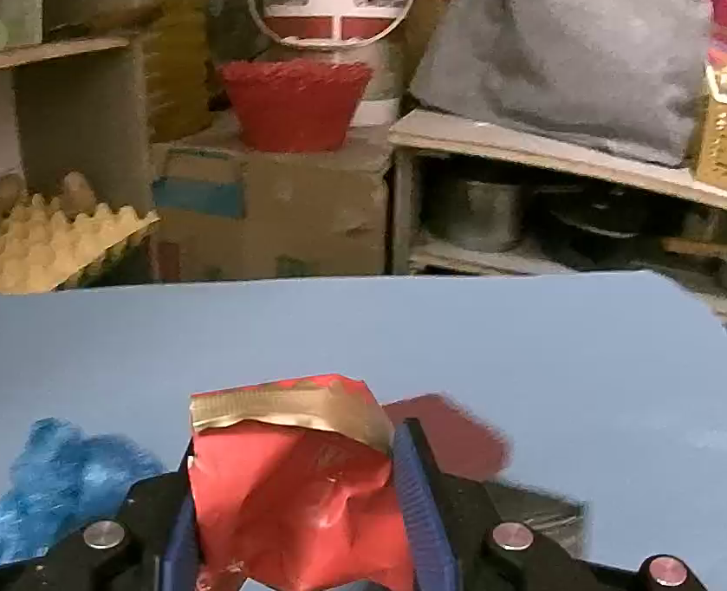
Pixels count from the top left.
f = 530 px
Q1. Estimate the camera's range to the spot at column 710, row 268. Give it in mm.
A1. It's 853 millimeters away.

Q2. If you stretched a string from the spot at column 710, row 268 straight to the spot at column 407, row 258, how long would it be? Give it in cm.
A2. roughly 58.4 centimeters

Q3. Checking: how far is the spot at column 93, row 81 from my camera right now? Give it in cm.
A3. Around 65.9 centimeters.

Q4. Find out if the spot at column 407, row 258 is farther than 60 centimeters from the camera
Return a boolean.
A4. true

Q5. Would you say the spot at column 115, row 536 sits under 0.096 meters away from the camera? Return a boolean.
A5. true

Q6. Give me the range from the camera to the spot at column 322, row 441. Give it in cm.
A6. 10.3 centimeters or so.

